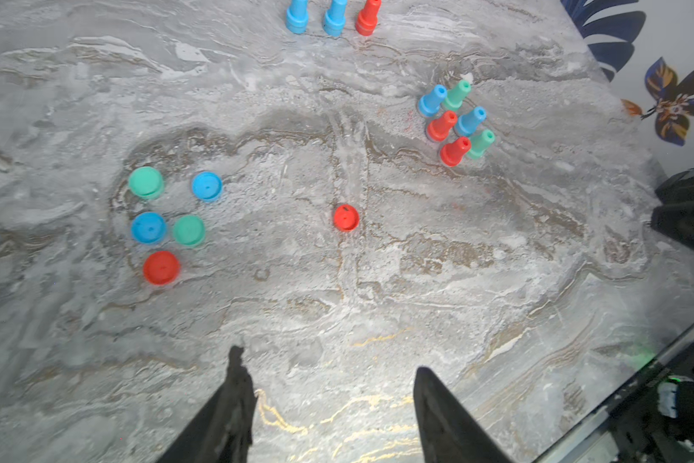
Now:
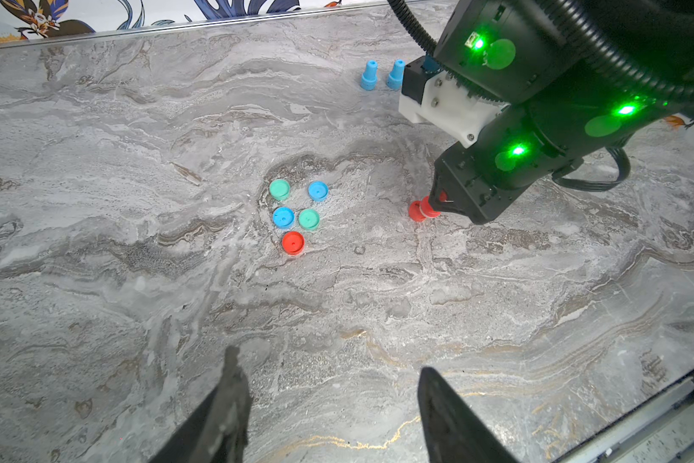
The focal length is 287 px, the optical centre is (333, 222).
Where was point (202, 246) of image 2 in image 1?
[7, 275]
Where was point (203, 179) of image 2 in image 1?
[15, 161]
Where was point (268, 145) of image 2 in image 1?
[134, 108]
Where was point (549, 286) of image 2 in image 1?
[486, 313]
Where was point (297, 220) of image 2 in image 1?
[172, 232]
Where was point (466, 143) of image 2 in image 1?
moved
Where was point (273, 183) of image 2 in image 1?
[137, 172]
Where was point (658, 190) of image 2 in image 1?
[608, 193]
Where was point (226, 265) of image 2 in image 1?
[50, 305]
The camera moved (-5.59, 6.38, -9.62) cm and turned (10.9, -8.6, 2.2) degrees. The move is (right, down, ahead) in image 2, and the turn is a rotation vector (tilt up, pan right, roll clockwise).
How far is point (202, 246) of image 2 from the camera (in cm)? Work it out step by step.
In image 1: (7, 275)
Lens distortion: small
Without the rotation = (7, 275) rotated by (-10.9, 8.6, -2.2) degrees = (81, 333)
Parallax in x = 81 − 202 = -121 px
Pixels from centre = 81 − 333 = -252 px
Depth = (focal length × move right − pixels from centre × move ahead) / parallax = (287 × (-5.59) − (-252) × (-9.62)) / (-121) = (-1604.33 − 2424.24) / (-121) = -4028.57 / (-121) = 33.3 cm
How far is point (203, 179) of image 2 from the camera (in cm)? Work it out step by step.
In image 1: (15, 161)
Lens distortion: small
Without the rotation = (15, 161) rotated by (-10.9, 8.6, -2.2) degrees = (101, 231)
Parallax in x = 101 − 203 = -102 px
Pixels from centre = 101 − 333 = -232 px
Depth = (focal length × move right − pixels from centre × move ahead) / parallax = (287 × (-5.59) − (-232) × (-9.62)) / (-102) = (-1604.33 − 2231.84) / (-102) = -3836.17 / (-102) = 37.6 cm
